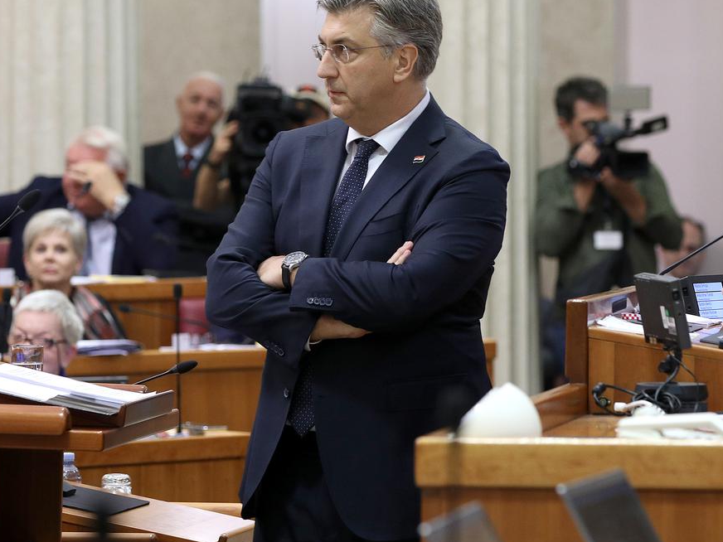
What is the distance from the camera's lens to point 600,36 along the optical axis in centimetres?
1703

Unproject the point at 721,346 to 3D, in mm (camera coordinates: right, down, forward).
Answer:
(669, 139, 6192)

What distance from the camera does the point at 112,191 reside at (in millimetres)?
12643

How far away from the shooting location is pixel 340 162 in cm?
559

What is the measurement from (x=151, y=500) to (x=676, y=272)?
8.30 metres

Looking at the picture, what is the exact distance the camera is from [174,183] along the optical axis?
590 inches

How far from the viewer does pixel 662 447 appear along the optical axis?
442 cm

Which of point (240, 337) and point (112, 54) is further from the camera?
point (112, 54)

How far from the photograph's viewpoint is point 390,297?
202 inches

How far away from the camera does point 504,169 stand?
18.1 ft

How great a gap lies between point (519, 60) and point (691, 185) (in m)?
3.22

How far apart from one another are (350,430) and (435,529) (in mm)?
1620

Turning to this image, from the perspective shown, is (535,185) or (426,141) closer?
(426,141)

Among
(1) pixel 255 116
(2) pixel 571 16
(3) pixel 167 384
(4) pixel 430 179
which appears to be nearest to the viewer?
(4) pixel 430 179

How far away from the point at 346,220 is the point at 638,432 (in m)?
0.97

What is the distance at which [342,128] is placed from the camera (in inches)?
223

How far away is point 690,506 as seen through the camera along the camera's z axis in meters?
4.42

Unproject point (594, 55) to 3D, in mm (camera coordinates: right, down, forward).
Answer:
(1193, -1104, 17032)

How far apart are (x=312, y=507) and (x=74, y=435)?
0.43 meters

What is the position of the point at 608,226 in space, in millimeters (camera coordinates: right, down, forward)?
(1008, -181, 13576)

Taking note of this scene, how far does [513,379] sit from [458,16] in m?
1.53

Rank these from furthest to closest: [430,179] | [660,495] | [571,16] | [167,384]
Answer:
1. [571,16]
2. [167,384]
3. [430,179]
4. [660,495]

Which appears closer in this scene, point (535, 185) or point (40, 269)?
point (40, 269)
